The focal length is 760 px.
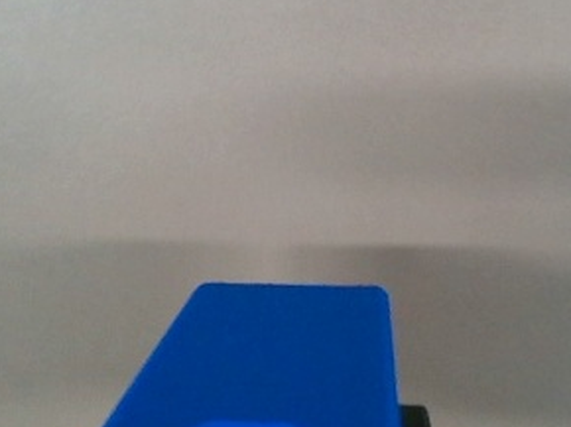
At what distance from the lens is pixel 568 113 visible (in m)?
0.229

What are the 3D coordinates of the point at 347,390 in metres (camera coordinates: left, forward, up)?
(-0.010, 0.127, -0.029)

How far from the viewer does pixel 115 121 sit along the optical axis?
0.240 metres

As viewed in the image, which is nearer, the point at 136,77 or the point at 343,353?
the point at 343,353

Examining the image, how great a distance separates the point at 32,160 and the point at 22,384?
7.9cm

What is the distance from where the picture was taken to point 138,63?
0.235 m

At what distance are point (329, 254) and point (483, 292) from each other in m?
0.052

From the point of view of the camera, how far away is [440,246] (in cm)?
24.3

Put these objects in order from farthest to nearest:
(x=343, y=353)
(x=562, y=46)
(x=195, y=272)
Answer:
1. (x=195, y=272)
2. (x=562, y=46)
3. (x=343, y=353)

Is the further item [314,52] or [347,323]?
[314,52]

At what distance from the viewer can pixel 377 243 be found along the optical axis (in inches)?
9.64

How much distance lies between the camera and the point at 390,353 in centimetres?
14.4

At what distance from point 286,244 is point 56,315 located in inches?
3.20

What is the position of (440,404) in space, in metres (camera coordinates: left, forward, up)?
(-0.052, 0.259, -0.065)

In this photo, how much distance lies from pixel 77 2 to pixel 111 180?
5.6 cm

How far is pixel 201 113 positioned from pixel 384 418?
0.140 m

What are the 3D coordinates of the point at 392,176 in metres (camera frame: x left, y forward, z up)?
(-0.034, 0.238, 0.012)

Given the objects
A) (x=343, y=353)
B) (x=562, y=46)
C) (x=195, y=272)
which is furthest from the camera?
(x=195, y=272)

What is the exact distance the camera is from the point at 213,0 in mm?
228

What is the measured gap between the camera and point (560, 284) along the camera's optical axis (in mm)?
244

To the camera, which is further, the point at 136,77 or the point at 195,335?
the point at 136,77

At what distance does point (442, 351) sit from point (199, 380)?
14.1 cm

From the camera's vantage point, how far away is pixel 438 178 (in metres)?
0.237
